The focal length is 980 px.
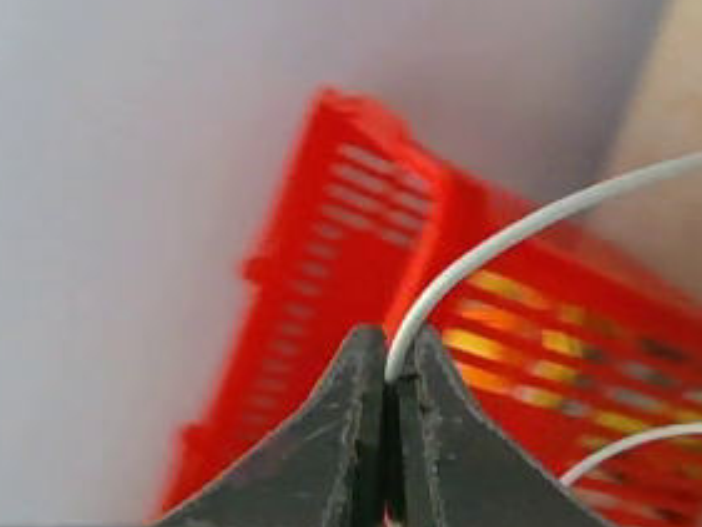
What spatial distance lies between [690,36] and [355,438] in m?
0.69

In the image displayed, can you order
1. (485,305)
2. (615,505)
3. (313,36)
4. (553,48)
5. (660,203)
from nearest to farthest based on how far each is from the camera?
1. (485,305)
2. (615,505)
3. (660,203)
4. (313,36)
5. (553,48)

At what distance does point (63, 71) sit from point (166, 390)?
256 mm

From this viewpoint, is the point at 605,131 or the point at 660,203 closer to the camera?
the point at 660,203

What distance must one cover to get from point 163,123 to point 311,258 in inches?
5.84

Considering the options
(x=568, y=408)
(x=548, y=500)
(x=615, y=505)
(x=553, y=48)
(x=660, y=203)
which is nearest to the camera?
(x=548, y=500)

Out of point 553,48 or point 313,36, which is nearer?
point 313,36

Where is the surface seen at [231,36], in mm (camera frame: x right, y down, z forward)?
(-89, -170, 731)

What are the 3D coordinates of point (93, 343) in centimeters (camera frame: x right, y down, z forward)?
(-19.3, 6.0, 76.0)

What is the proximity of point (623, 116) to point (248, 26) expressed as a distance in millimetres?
328

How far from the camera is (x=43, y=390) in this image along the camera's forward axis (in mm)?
760

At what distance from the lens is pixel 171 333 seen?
0.77 m

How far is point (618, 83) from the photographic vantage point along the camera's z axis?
817 millimetres

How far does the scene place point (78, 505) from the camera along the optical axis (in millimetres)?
787

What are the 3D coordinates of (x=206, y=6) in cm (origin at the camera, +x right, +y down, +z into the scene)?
(-10.6, -19.0, 72.3)

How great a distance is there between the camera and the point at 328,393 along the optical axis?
0.368 feet

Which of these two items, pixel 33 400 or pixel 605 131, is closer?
pixel 33 400

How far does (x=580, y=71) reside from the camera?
31.76 inches

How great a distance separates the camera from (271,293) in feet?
2.43

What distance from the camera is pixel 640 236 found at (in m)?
0.71

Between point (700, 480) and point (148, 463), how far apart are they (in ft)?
1.43

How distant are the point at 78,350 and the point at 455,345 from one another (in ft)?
1.29

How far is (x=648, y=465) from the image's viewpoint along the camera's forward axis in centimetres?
52.8
